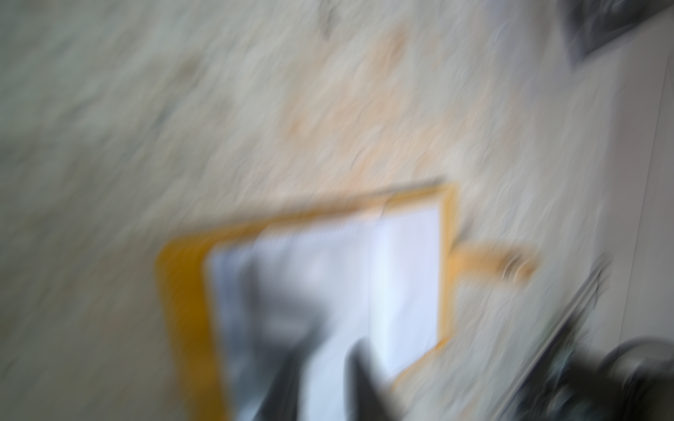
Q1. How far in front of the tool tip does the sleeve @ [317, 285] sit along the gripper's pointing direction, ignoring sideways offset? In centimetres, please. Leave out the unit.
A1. 1.8

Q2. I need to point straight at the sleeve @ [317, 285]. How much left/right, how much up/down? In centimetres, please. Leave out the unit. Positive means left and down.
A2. +0.4, -1.8

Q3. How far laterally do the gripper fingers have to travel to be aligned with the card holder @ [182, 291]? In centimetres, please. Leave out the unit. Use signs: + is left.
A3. +4.7

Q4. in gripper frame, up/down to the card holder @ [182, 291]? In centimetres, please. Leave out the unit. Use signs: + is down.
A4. -3.5

